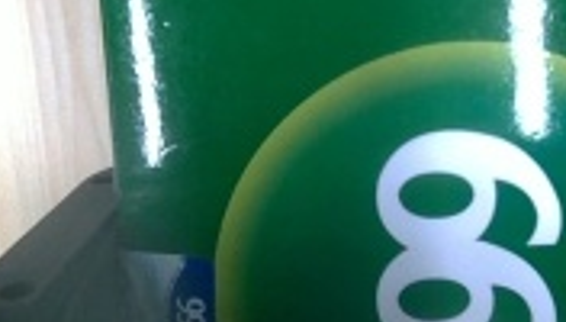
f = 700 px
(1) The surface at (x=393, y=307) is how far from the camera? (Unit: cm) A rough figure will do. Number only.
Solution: 8
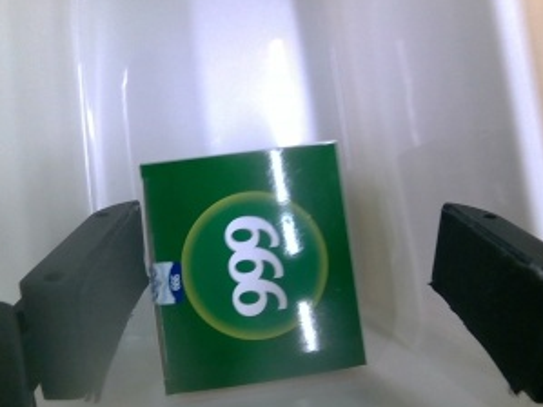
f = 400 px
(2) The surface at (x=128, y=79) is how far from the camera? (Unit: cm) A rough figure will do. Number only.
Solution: 22
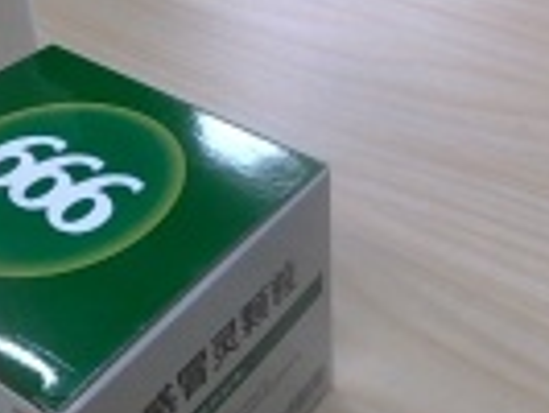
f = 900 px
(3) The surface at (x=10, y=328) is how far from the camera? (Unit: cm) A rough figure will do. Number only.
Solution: 15
